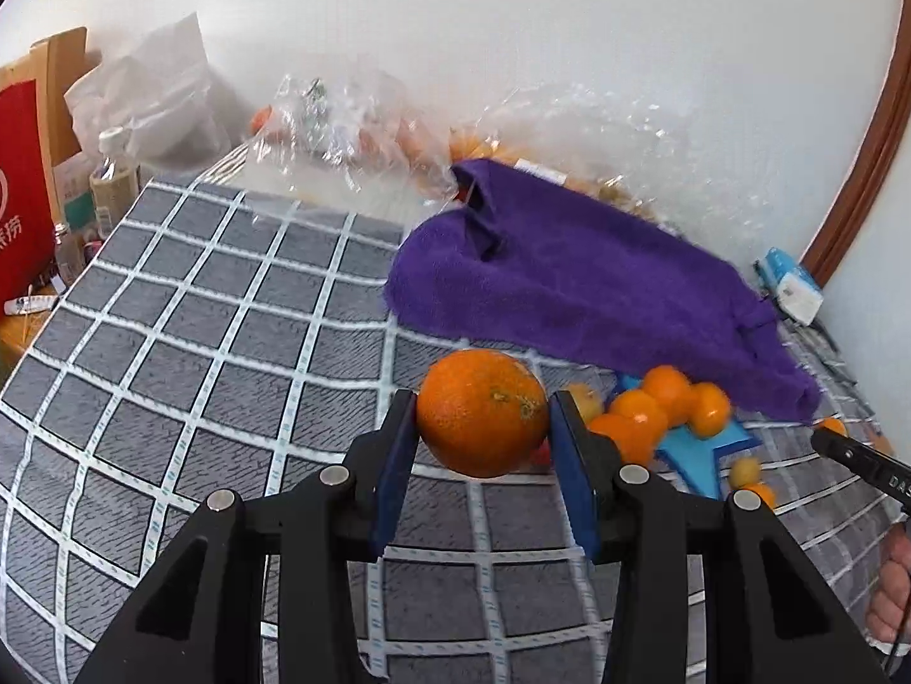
est. distance the purple cloth located at [540, 265] to the big round orange located at [480, 409]: 215 mm
the big round orange located at [480, 409] distance to camera: 101 mm
the big round orange located at [480, 409] span across: 38 mm
